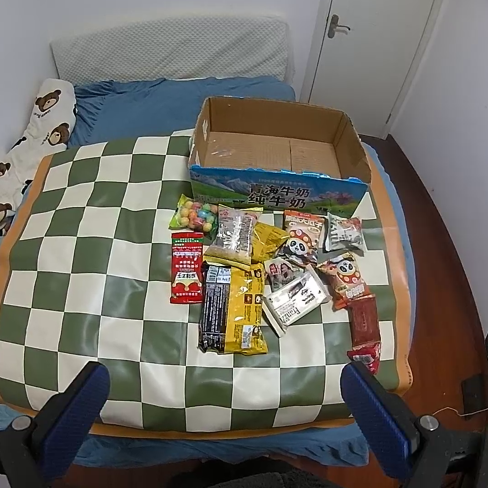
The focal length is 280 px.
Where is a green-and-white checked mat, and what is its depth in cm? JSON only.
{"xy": [77, 263], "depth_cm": 49.7}
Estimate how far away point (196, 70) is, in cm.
138.5
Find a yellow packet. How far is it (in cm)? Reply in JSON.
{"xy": [246, 311], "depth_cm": 45.6}
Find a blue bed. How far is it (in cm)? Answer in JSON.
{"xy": [177, 95], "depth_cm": 131.0}
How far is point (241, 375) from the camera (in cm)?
44.8
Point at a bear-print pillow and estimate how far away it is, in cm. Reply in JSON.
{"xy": [27, 154], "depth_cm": 99.9}
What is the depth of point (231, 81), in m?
1.38
